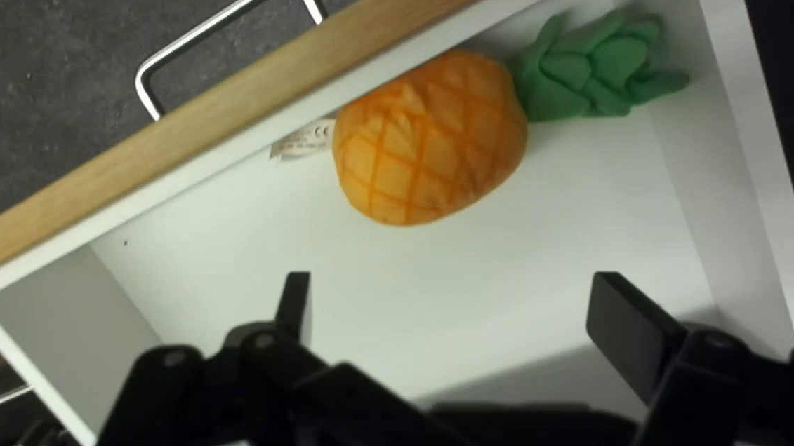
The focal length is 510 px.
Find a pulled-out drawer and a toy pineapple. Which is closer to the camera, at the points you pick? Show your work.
Pulled-out drawer: at (213, 258), depth ~ 36.6 cm
Toy pineapple: at (432, 139), depth ~ 23.4 cm
Comparison: 23.4 < 36.6
Answer: toy pineapple
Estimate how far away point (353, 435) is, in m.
0.082
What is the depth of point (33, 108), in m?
1.173
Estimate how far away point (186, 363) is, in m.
0.107
